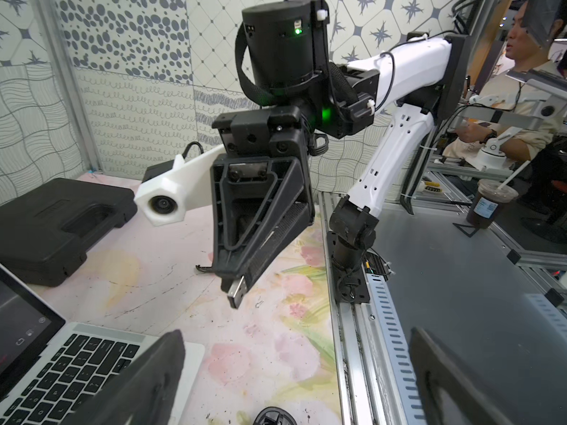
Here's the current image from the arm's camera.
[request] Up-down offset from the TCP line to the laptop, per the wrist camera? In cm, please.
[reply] Estimate: 22.6 centimetres down.
